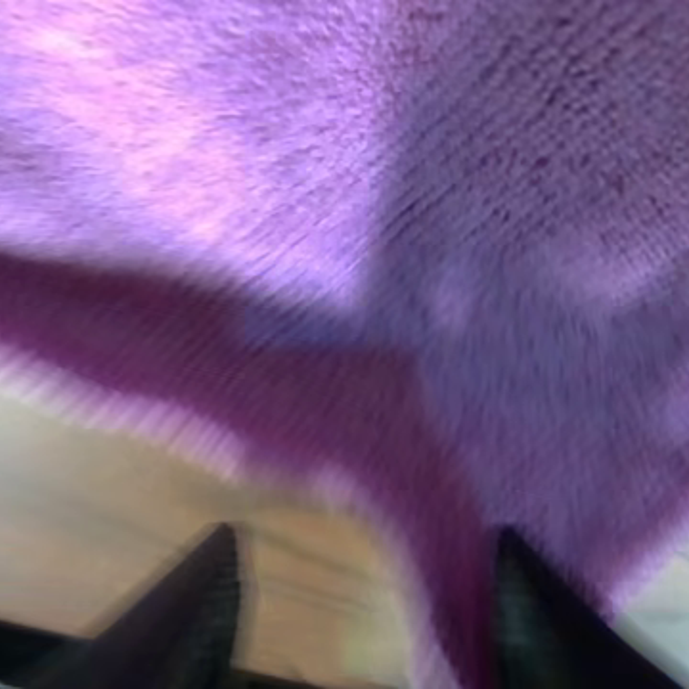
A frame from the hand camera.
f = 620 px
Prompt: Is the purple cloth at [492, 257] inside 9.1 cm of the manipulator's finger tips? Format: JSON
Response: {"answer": true}

